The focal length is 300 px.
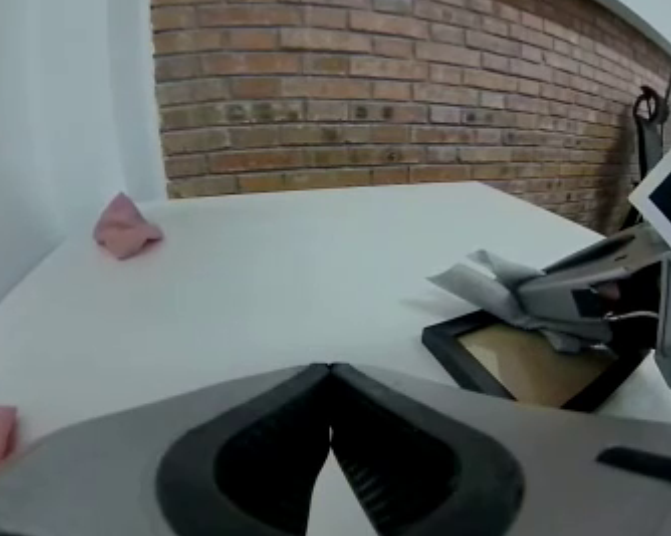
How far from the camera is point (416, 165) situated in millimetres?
838

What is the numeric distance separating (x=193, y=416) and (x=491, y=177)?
1.093 meters

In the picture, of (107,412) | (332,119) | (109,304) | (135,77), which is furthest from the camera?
(332,119)

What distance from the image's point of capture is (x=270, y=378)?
9.9 centimetres

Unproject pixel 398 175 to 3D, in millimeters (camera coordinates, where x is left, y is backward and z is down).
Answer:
(-185, -836, -265)

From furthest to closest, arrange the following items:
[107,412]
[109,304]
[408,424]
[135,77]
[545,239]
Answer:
[135,77] > [545,239] > [109,304] > [107,412] > [408,424]

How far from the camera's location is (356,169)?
2.594ft

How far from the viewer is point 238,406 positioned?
8.0cm

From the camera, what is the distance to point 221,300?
0.258 m

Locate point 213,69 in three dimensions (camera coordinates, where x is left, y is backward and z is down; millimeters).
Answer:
(281, -570, -450)

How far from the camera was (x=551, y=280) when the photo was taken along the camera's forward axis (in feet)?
0.610

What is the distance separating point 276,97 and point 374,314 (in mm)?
620

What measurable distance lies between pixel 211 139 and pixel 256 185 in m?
0.159

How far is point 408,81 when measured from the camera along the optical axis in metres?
0.710

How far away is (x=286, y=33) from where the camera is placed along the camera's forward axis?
57.3 centimetres

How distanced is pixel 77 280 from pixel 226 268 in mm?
167

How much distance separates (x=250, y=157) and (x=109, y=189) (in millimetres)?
340

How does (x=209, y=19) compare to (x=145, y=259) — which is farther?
(x=209, y=19)

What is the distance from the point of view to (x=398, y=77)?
69.8cm

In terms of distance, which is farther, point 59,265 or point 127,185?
point 127,185

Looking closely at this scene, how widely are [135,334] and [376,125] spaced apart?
2.433 ft

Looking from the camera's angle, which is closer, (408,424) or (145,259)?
(408,424)

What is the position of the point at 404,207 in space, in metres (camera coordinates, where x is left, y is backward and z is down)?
(-0.115, -0.484, -0.098)
